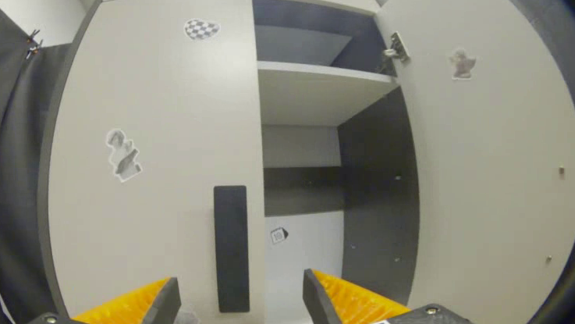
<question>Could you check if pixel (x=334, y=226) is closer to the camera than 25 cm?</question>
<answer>no</answer>
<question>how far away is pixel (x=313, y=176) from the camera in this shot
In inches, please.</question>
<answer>It's roughly 21.2 in from the lens.</answer>
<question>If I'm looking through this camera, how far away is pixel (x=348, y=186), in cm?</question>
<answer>Roughly 55.0 cm from the viewpoint.</answer>
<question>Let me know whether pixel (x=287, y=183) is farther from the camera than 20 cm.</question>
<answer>yes</answer>
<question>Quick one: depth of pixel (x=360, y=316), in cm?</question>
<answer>Pixel (x=360, y=316) sits about 9.3 cm away.</answer>
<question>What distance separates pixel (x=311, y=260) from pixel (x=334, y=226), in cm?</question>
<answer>My estimate is 10.1 cm.</answer>
